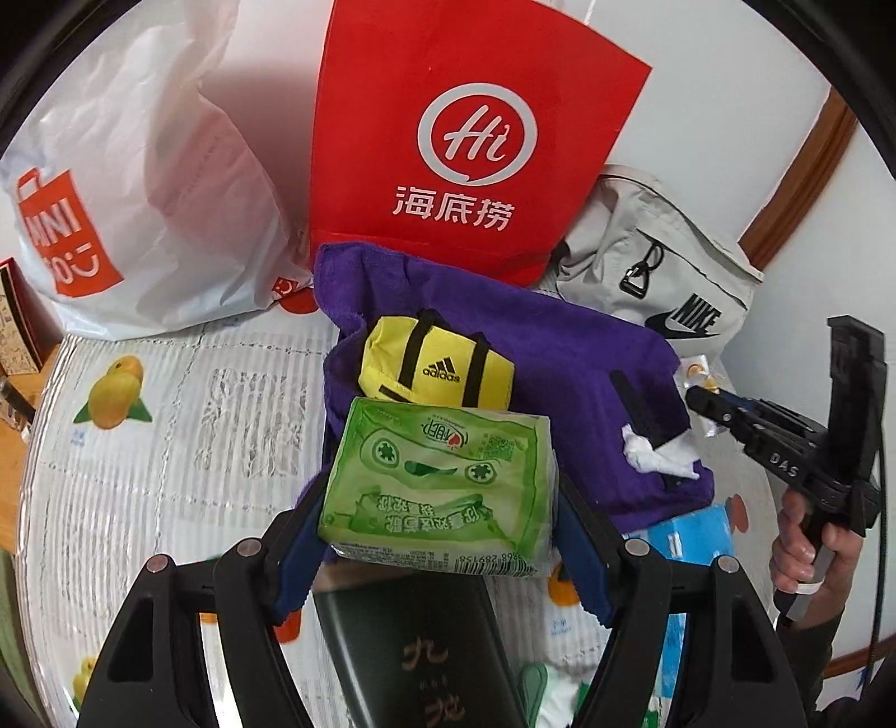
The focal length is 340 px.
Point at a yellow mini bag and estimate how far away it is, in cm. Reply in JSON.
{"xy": [415, 360], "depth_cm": 24.2}
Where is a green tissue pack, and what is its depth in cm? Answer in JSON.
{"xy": [434, 489], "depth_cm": 9.9}
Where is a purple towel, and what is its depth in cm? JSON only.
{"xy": [564, 350], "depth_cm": 32.1}
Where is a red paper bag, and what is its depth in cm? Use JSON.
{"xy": [468, 125], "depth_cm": 18.3}
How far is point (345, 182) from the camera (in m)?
0.213
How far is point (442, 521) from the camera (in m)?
0.093
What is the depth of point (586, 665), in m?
0.176
